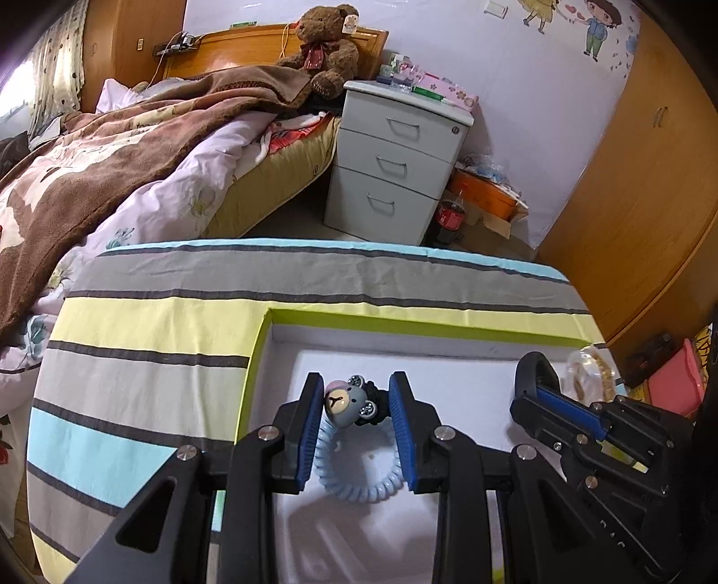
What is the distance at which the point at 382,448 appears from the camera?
13.9 cm

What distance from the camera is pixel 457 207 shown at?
94.4cm

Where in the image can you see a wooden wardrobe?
[637,202]

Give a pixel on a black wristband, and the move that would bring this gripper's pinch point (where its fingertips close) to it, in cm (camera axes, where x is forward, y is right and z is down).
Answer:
(379, 404), offset (-1.2, 1.1, 0.8)

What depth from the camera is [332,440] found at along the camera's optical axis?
0.136 metres

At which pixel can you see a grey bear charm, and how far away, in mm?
(348, 402), 111 mm

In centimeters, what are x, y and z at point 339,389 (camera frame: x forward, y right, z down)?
(11.6, -0.7, 3.5)

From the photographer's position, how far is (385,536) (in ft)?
0.355

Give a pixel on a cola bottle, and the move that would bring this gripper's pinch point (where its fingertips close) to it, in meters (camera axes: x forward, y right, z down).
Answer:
(448, 220), offset (0.832, 0.354, -0.368)

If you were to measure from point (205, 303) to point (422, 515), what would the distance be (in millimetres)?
194

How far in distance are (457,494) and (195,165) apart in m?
0.536

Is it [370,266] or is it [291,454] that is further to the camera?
[370,266]

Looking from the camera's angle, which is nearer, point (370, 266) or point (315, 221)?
point (370, 266)

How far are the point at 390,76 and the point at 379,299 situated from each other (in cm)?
102.4

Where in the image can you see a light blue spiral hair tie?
(359, 481)

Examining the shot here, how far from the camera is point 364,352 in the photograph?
6.91 inches

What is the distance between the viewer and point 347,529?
108mm

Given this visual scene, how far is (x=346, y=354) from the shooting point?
173mm

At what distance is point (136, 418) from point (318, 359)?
12.4cm

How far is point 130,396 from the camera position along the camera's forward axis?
0.122 meters

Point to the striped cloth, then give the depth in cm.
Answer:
(148, 359), 14.0 cm

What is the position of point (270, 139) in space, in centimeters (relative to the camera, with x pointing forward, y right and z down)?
(62.3, -23.0, -46.1)

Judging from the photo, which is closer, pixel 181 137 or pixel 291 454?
pixel 291 454
